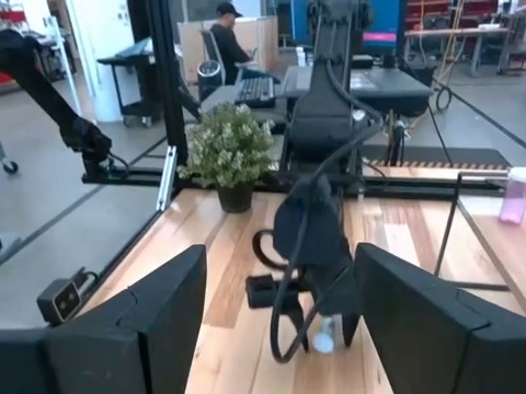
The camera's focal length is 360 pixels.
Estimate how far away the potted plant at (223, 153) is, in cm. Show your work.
Physical span ≈ 16.3 cm
Edges: (209, 185), (246, 107)
Apparent span = sqrt((246 - 209)^2 + (185 - 107)^2) = 86 px
Depth = focal length * physical span / apparent span = 360 * 16.3 / 86 = 68.2 cm
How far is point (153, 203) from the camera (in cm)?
91.9
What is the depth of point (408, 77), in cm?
127.1
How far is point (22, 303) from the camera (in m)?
1.797
